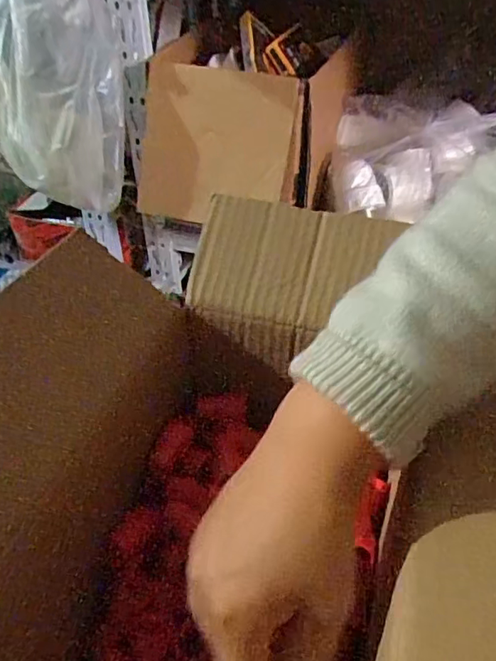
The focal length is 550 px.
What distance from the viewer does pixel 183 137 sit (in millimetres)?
794

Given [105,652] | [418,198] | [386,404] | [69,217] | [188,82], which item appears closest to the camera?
[386,404]

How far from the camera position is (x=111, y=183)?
2.591ft

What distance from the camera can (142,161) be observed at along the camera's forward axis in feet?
2.785

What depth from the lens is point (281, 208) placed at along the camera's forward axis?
15.60 inches

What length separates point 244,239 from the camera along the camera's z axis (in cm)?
39.7

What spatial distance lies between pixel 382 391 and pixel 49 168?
2.166ft

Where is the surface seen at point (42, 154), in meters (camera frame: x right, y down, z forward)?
(-0.275, -0.235, 0.746)

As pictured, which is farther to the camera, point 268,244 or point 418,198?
point 418,198

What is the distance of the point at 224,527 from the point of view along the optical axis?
249mm

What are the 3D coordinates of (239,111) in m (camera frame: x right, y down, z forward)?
(-0.011, -0.293, 0.746)

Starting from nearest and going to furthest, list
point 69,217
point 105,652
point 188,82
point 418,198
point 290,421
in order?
point 290,421 < point 105,652 < point 188,82 < point 418,198 < point 69,217

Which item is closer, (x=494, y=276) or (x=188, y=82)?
(x=494, y=276)

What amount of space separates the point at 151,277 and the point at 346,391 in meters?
0.813

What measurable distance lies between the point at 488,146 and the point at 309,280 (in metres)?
0.601

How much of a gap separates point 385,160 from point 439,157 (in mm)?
90

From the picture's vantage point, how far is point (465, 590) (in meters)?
0.230

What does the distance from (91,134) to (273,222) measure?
47.2 centimetres

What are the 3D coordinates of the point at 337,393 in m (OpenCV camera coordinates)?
(0.039, 0.028, 0.239)

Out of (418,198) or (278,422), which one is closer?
(278,422)

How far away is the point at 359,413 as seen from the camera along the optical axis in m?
0.236

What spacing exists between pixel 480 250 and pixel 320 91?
0.682m

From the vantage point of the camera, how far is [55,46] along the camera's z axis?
0.691 m
